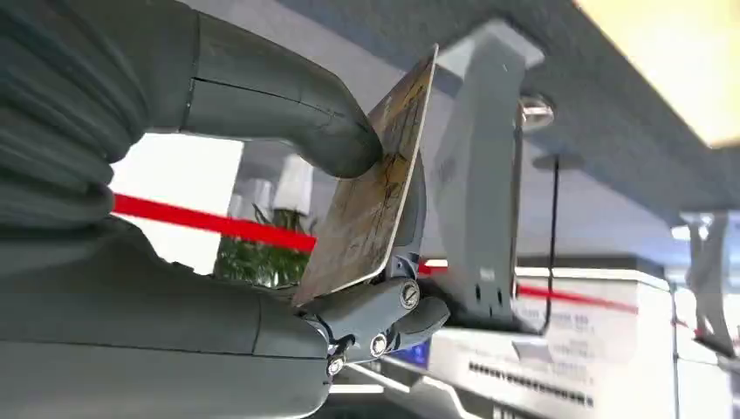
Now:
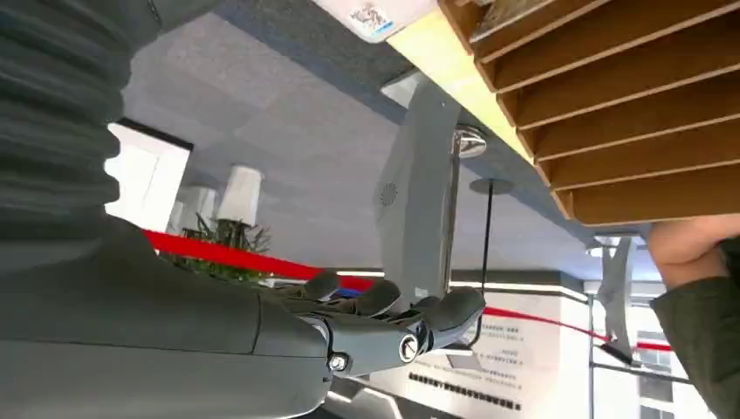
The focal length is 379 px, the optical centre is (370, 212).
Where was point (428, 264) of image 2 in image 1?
[494, 244]
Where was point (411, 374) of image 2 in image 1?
[471, 364]
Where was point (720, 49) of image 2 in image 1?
out of view
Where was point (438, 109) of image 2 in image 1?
[499, 73]
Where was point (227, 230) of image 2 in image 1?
[283, 220]
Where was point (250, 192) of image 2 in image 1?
[303, 179]
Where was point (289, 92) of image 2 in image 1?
[337, 72]
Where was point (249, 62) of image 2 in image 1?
[296, 42]
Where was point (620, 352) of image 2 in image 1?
[718, 345]
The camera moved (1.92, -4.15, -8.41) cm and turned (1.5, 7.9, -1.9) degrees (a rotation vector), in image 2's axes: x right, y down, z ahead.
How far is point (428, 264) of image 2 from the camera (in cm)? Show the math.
Same point in image 1: (494, 244)
Lens distortion: small
Without the rotation = (494, 244) rotated by (-1.5, -7.9, 1.9) degrees = (437, 256)
Shift in x = 437 - 428 = 9 px, too small to triangulate
Depth ≈ 137.7 cm
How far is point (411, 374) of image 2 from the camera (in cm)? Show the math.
Same point in image 1: (471, 364)
Lens distortion: small
Without the rotation = (471, 364) rotated by (-1.5, -7.9, 1.9) degrees = (412, 374)
Shift in x = 412 - 411 = 1 px, too small to triangulate
Depth ≈ 650.7 cm
